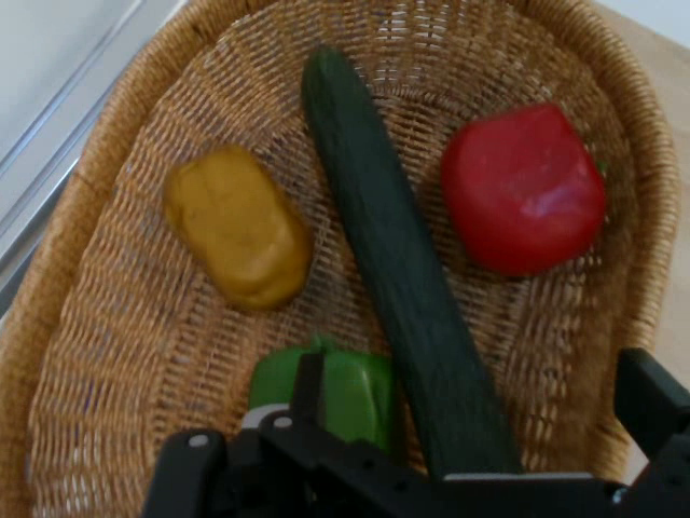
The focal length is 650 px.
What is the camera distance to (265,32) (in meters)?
0.355

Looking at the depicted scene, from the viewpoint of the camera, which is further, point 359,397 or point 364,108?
point 364,108

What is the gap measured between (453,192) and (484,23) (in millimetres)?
107

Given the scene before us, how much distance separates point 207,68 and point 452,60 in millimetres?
133

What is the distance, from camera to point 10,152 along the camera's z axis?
416 millimetres

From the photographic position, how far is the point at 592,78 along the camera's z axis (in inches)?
12.07

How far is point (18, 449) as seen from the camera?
0.958 ft

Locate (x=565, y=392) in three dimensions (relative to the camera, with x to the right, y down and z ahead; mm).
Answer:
(96, 58, 286)

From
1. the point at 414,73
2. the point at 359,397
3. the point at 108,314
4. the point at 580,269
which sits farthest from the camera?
the point at 414,73

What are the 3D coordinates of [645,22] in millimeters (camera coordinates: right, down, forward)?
(173, -136, 379)

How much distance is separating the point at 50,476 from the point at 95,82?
24.9cm

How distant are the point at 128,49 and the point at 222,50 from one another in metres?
0.112

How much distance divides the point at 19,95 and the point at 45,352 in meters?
0.189

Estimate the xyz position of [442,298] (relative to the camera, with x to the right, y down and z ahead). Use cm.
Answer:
(4.2, 1.8, 28.6)

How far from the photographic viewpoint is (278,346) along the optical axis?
34.5 centimetres

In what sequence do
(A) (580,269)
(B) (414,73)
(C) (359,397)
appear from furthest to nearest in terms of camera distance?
(B) (414,73)
(A) (580,269)
(C) (359,397)

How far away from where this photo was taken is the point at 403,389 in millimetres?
283

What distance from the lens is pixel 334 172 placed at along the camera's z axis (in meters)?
0.326

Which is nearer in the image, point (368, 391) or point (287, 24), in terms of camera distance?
point (368, 391)

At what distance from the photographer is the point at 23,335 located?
0.296 m

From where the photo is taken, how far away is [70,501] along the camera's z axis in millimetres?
303

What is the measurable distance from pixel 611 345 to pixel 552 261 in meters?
0.044
